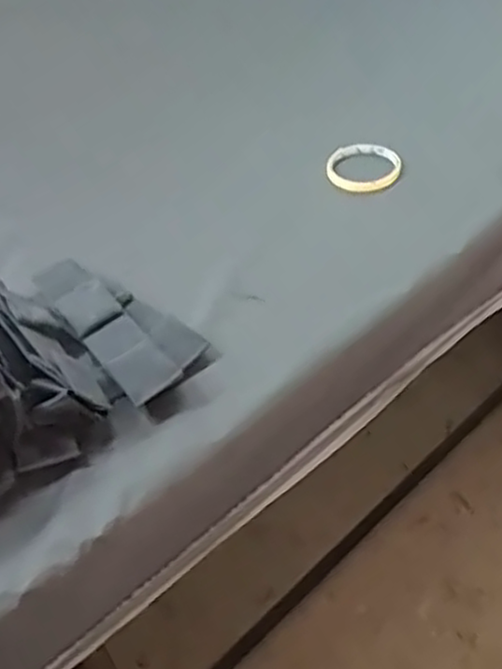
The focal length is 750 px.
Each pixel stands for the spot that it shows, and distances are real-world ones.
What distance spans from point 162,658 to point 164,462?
927 millimetres

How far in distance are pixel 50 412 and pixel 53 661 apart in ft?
0.63

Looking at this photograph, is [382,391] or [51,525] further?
[382,391]

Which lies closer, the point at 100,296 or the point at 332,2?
the point at 100,296

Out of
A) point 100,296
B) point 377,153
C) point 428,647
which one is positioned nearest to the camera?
point 100,296

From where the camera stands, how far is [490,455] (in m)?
1.62

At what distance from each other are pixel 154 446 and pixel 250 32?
1132 mm

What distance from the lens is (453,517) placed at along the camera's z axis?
1.54 meters

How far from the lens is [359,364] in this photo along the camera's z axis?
69.1 cm

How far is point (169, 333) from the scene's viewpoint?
2.199ft

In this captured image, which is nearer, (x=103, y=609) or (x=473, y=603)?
(x=103, y=609)

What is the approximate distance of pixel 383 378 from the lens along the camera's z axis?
0.76 m

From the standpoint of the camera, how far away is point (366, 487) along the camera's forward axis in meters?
1.72

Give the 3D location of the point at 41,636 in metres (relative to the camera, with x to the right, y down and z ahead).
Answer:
(-0.152, 0.221, 0.562)

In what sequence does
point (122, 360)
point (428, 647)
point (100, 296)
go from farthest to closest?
point (428, 647) → point (100, 296) → point (122, 360)

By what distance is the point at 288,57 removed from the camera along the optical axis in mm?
1536

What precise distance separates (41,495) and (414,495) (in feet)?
3.76

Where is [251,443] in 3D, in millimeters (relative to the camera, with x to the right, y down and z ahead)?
(1, 91, 625)

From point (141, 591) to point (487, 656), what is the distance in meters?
0.92

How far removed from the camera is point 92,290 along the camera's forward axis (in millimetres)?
720

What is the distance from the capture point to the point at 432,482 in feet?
5.22

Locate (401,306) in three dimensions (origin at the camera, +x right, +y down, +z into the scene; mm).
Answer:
(145, -26, 709)

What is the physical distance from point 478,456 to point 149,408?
1170mm
